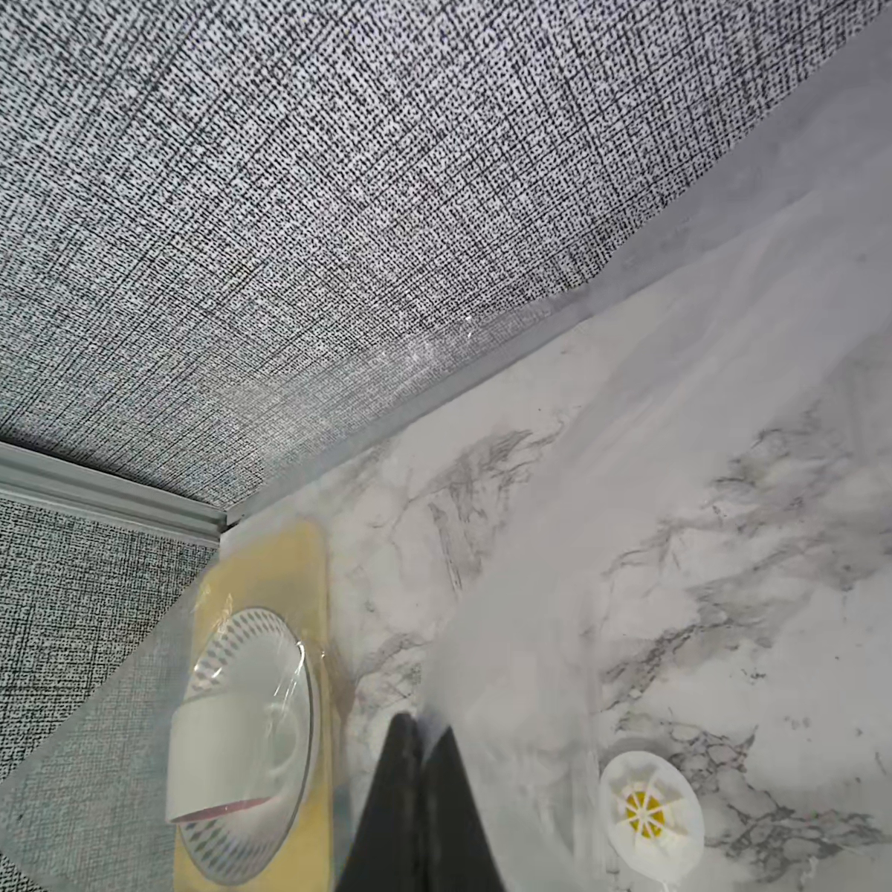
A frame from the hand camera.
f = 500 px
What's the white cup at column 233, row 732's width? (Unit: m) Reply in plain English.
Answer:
From the image, the width of the white cup at column 233, row 732 is estimated at 0.097 metres.
